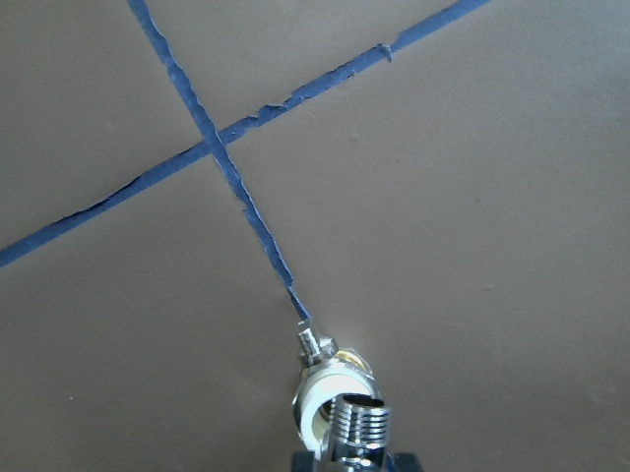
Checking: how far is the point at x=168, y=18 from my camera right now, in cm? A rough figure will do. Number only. 30
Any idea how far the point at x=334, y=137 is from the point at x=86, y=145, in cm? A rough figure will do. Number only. 16
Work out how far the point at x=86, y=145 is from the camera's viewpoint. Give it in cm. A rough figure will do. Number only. 30
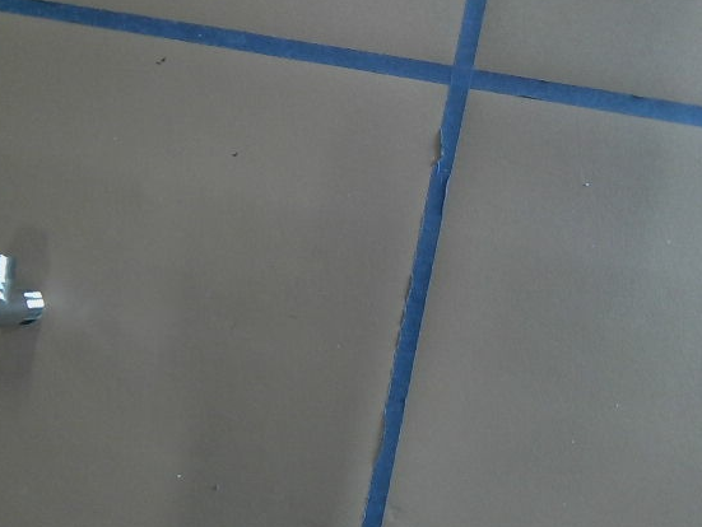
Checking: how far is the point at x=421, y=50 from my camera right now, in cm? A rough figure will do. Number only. 32
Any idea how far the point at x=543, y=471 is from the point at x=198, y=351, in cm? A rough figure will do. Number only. 20
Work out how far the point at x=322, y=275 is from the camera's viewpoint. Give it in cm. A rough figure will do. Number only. 32
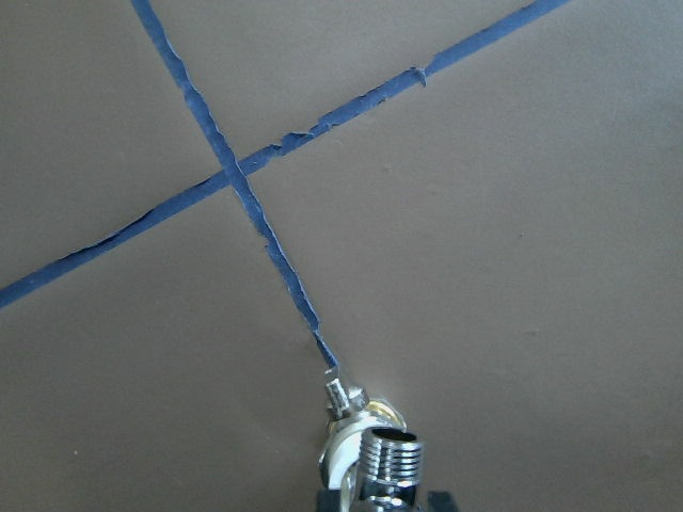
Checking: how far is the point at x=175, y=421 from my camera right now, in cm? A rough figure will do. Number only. 29
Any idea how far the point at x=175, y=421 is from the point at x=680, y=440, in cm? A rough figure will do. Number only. 29
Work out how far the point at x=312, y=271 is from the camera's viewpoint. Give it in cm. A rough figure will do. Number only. 29
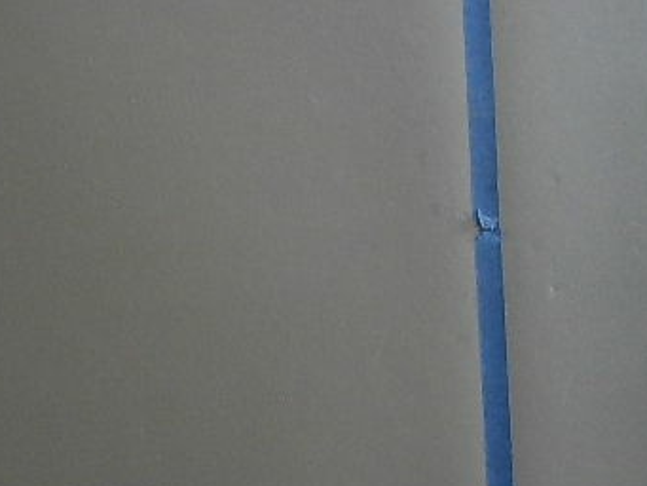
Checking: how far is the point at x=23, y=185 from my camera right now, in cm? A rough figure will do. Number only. 33
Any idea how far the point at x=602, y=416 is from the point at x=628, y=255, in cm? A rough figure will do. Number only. 6
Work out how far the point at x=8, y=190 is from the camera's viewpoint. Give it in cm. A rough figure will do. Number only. 33
